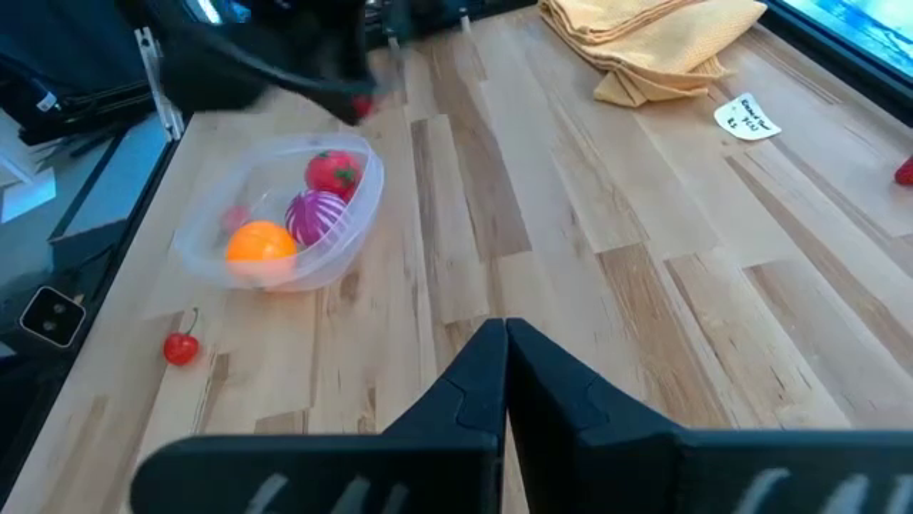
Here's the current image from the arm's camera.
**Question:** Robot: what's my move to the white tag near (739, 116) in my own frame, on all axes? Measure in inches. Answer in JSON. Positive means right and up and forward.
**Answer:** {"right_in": 9.5, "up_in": 1.1, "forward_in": 13.8}

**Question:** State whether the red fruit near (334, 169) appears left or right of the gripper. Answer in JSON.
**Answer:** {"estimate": "left"}

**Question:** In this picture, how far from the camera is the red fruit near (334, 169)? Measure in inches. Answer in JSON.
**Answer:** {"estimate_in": 16.5}

